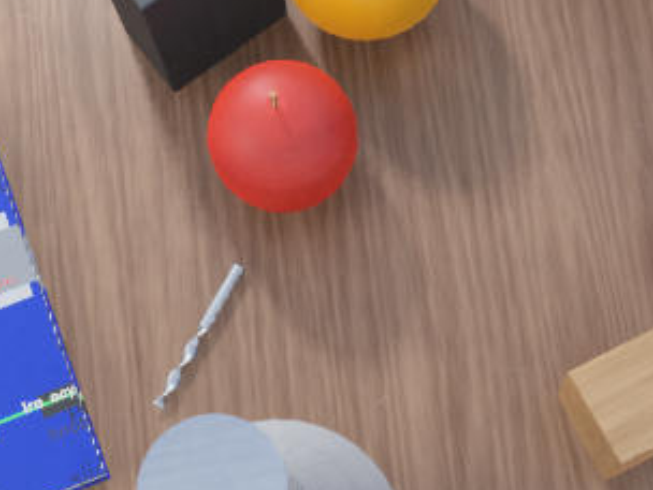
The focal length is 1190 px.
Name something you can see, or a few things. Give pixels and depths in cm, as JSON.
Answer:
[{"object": "cube", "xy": [632, 402], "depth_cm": 49.0}]

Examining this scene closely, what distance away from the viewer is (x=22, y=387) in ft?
1.78

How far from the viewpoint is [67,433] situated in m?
0.53

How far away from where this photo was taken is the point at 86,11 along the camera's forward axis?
2.044ft

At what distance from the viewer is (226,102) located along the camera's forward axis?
53.7 centimetres
